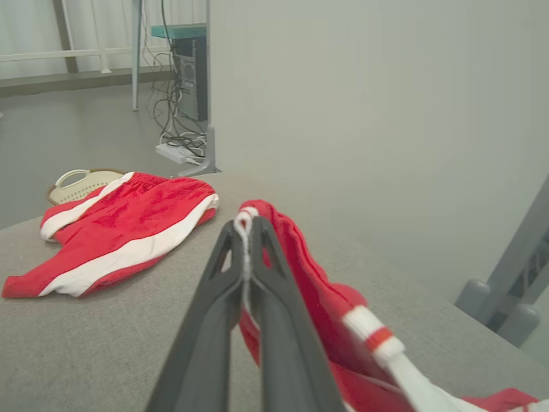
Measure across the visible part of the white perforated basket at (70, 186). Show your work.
Physical size ~ 20.1 cm
Edge pixels: (48, 198), (107, 168)
Size in pixels = sqrt((107 - 48)**2 + (198 - 168)**2) = 66 px
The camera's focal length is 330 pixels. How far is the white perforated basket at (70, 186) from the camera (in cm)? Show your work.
Depth = focal length * physical size / size in pixels = 330 * 20.1 / 66 = 100.5 cm
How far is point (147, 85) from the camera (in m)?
2.49
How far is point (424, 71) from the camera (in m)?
0.55
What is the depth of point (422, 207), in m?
0.62
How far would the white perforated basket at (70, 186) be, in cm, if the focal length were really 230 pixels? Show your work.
Depth = focal length * physical size / size in pixels = 230 * 20.1 / 66 = 70.0 cm
